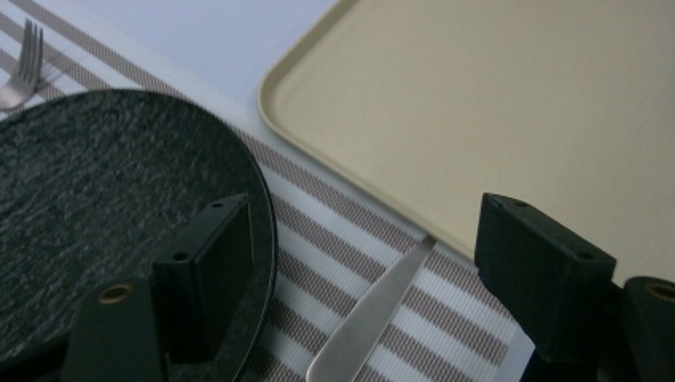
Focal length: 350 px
Quick check: how far is point x=394, y=366 from point x=384, y=56?
(a) 431 mm
(b) 93 mm
(c) 200 mm
(d) 43 mm
(c) 200 mm
Camera-to-point x=360, y=19 range?
(a) 262 mm
(b) 138 mm
(a) 262 mm
Range to point x=167, y=263?
(a) 291 mm
(b) 177 mm
(c) 65 mm
(d) 108 mm
(c) 65 mm
Report the depth value at point x=42, y=194.
(a) 195 mm
(b) 653 mm
(c) 292 mm
(d) 437 mm
(a) 195 mm
How far away from the viewer does point x=346, y=330 sit?
(a) 289 mm
(b) 482 mm
(c) 173 mm
(d) 104 mm
(c) 173 mm
I wonder if point x=384, y=56 is further away from the camera than point x=250, y=196.
(a) No
(b) Yes
(b) Yes
Find the real distance, not the image one, between point x=346, y=330 and point x=42, y=194.
(a) 124 mm
(b) 187 mm
(c) 82 mm
(b) 187 mm
How far into the scene is point x=394, y=366, counting from the camera?
(a) 166 mm
(b) 327 mm
(a) 166 mm
